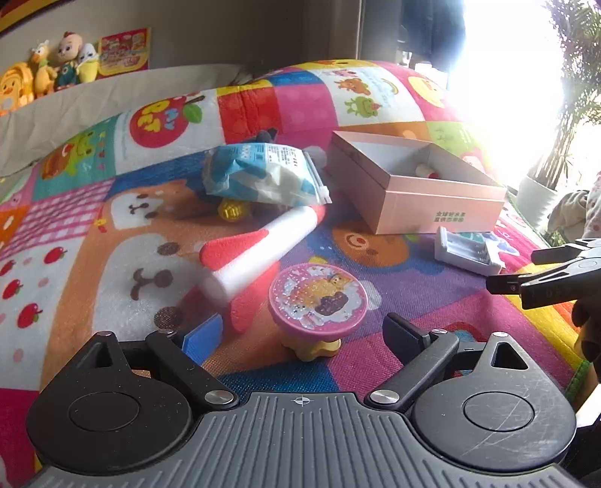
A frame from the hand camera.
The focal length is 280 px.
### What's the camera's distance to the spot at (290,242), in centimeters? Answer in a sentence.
From where the picture was taken, the spot at (290,242) is about 23.4 centimeters away.

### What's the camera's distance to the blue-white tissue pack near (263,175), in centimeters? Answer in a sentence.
From where the picture was taken, the blue-white tissue pack near (263,175) is about 24.2 centimeters away.

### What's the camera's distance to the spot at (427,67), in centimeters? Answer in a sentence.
From where the picture was taken, the spot at (427,67) is about 237.2 centimeters away.

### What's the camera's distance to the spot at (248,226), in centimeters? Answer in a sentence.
From where the picture was taken, the spot at (248,226) is about 28.1 centimeters away.

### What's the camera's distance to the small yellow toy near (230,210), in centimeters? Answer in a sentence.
From where the picture was taken, the small yellow toy near (230,210) is about 26.7 centimeters away.

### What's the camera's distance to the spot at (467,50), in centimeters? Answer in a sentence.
From where the picture was taken, the spot at (467,50) is about 122.5 centimeters away.

